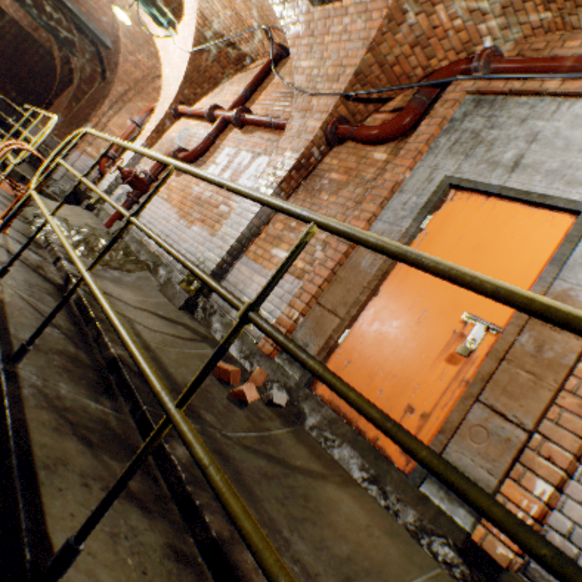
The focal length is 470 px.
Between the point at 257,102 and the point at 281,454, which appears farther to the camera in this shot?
the point at 257,102

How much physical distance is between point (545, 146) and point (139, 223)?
10.7 ft

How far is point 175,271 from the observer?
610 cm

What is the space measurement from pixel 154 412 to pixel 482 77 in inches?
161

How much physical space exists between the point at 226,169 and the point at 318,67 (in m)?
2.10

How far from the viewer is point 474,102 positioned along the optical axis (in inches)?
176

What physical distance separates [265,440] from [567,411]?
1.83 m

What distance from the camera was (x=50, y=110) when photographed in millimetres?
19710

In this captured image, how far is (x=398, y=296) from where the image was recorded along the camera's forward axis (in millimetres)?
3946

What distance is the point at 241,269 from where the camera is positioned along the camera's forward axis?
544 cm

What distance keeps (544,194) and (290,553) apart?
9.62ft

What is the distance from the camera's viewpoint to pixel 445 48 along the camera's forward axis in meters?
4.91

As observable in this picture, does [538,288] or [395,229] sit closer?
[538,288]

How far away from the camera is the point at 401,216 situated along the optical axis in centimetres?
432

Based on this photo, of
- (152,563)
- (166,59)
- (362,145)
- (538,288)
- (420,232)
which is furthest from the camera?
(166,59)

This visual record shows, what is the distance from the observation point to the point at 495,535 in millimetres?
2749

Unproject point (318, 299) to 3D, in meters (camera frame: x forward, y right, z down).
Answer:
(4.40, 0.23, 0.05)

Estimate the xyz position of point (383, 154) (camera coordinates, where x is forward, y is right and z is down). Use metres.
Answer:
(5.01, 0.98, -1.49)

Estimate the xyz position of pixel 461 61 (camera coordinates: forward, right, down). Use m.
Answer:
(4.71, 1.74, -2.37)

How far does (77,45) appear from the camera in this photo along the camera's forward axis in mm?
15426

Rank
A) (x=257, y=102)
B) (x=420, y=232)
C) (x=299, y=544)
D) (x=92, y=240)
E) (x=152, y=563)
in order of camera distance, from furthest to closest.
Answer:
(x=257, y=102) → (x=92, y=240) → (x=420, y=232) → (x=299, y=544) → (x=152, y=563)

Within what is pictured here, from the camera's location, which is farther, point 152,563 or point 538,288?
point 538,288

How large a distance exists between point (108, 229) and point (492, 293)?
8.03m
